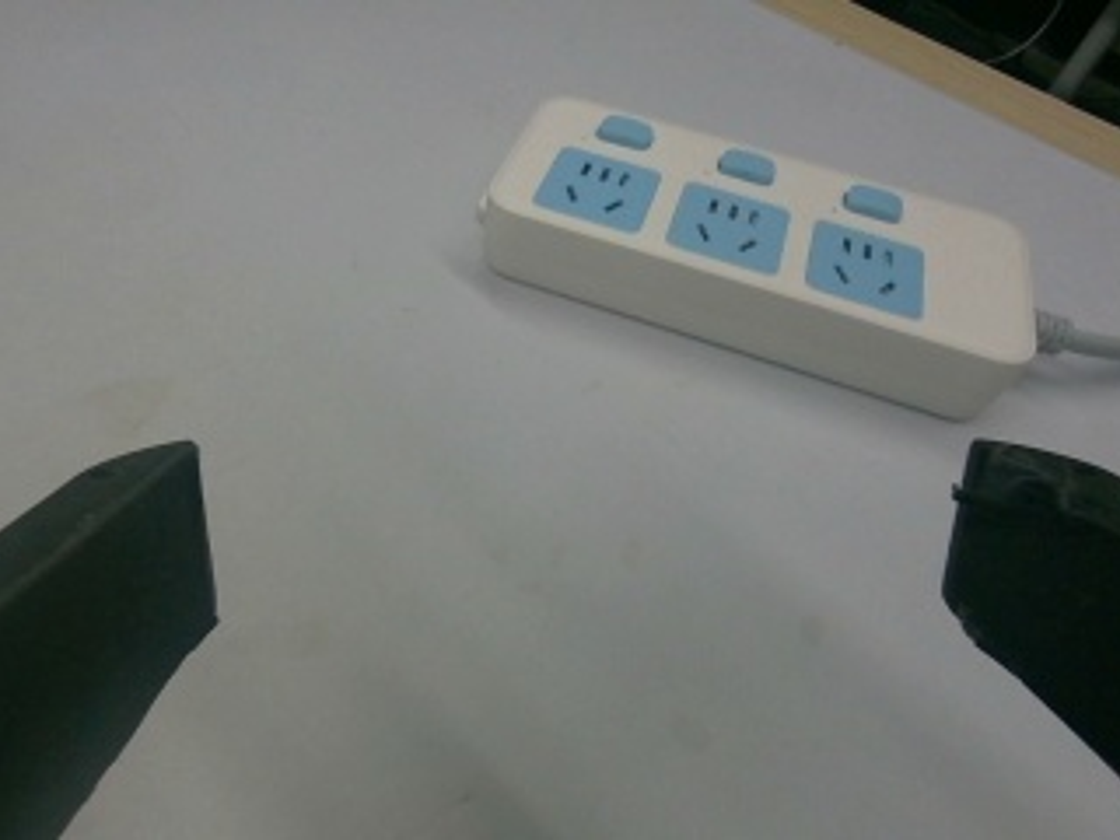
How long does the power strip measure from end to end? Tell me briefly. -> About 6.5 inches, I think.
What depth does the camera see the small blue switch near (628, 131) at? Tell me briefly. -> Roughly 10.1 inches.
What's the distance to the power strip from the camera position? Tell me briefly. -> Maybe 8.9 inches.
